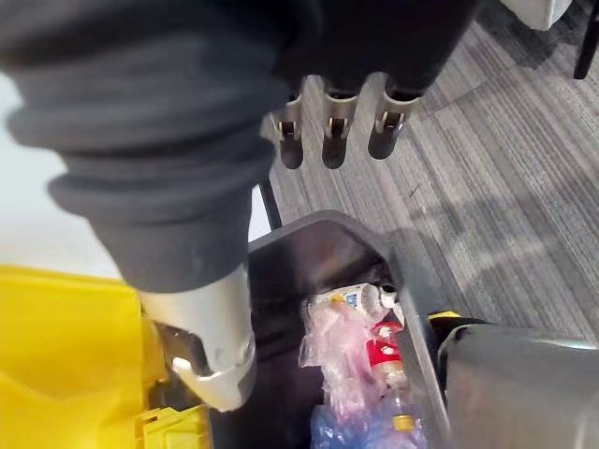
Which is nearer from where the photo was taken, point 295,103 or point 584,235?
point 295,103

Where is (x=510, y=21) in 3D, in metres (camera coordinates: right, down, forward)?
(0.454, -0.445, 0.580)

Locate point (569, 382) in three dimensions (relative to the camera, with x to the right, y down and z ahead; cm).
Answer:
(10.5, 5.6, 10.5)

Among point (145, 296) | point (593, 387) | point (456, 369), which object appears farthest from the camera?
point (456, 369)

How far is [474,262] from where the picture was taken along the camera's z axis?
20.67 inches

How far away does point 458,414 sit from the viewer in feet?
0.46

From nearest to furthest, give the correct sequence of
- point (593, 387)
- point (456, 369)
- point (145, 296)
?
point (145, 296), point (593, 387), point (456, 369)

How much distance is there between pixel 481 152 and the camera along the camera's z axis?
1.840 ft

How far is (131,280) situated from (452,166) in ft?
2.15

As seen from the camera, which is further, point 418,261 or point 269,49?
point 418,261

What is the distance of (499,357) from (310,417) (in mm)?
383

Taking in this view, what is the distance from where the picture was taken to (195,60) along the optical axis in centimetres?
4.1

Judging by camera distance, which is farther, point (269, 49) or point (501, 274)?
point (501, 274)

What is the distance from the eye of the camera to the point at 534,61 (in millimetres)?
540

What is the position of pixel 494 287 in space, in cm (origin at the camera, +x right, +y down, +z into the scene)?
(35.6, 9.2, 50.0)

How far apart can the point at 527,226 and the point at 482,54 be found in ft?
1.24

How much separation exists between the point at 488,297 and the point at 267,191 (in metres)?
0.61

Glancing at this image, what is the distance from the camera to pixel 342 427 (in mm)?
417

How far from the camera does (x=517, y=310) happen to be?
1.563 feet

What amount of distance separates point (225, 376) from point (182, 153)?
68mm

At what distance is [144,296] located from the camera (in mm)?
65

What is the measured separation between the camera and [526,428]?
10.7 cm

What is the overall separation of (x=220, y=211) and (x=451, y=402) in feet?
0.53
